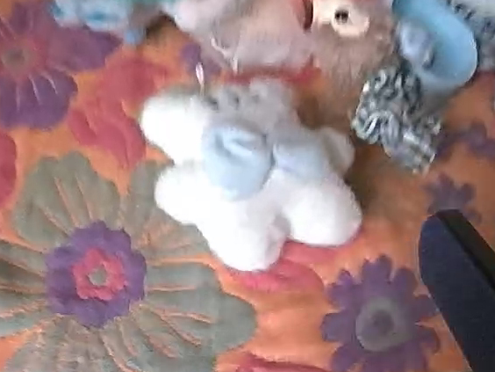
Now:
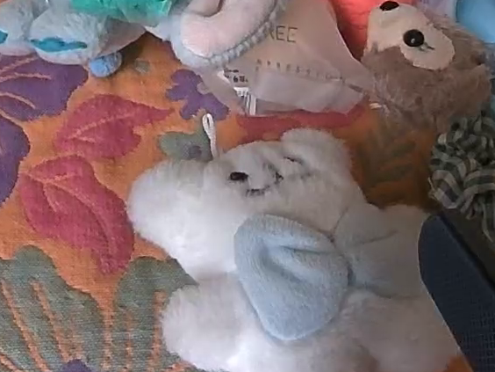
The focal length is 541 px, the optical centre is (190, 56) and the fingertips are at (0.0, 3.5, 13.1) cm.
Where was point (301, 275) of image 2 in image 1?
[239, 155]
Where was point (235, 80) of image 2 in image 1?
[222, 46]
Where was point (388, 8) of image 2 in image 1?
out of view
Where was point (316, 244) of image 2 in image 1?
[252, 138]
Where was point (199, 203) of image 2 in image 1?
[185, 116]
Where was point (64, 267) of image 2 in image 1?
[96, 164]
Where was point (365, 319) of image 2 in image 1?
[282, 189]
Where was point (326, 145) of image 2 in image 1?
[278, 88]
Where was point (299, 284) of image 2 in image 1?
[238, 161]
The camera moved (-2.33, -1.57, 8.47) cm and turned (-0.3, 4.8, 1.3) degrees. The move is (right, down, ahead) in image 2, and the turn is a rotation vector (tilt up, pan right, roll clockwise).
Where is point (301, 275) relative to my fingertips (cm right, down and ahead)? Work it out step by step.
Match in image 1: (239, 155)
Lens distortion: too large to triangulate
Depth ≈ 11.9 cm
Right of the camera ≈ 2.6 cm
Down from the camera ≈ 5.2 cm
From the fingertips = (right, down, depth) − fingertips = (2.6, 5.2, 11.9) − (0.0, 3.5, 13.1) = (2.6, 1.7, -1.2) cm
Between the fingers? maybe
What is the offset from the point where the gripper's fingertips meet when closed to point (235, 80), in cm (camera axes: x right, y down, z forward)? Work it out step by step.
Match in image 1: (222, 46)
Lens distortion: small
Corrected for the turn = (222, 46) rotated by (0.3, -4.8, -1.3) degrees = (176, 43)
Parallax in x = 176 − 235 = -59 px
Pixels from centre = 176 − 190 = -14 px
Depth = (focal length × move right − pixels from centre × move ahead) ÷ parallax = (541 × (-2.33) − (-14) × 8.47) ÷ (-59) = (-1260.53 − (-118.58)) ÷ (-59) = -1141.95 ÷ (-59) = 19.4 cm
Right of the camera = (x − centre x) × depth ÷ focal length = (235 − 190) × 19.4 ÷ 541 = 1.6 cm
Down from the camera = (y − centre y) × depth ÷ focal length = (80 − 56) × 19.4 ÷ 541 = 0.9 cm
From the fingertips = (right, down, depth) − fingertips = (1.6, 0.9, 19.4) − (0.0, 3.5, 13.1) = (1.6, -2.6, 6.3) cm
Between the fingers? no
